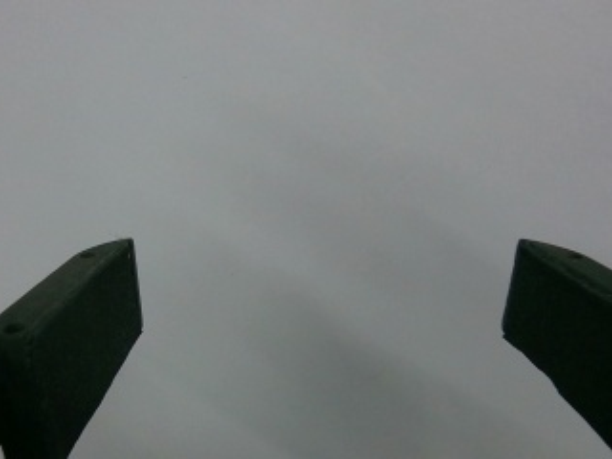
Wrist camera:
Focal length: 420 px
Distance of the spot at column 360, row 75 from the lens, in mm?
~204mm

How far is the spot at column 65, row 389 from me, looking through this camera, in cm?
~6.4cm

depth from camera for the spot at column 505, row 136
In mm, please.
~197mm

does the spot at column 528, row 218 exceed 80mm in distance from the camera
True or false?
true

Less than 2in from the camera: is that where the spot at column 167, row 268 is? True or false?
false

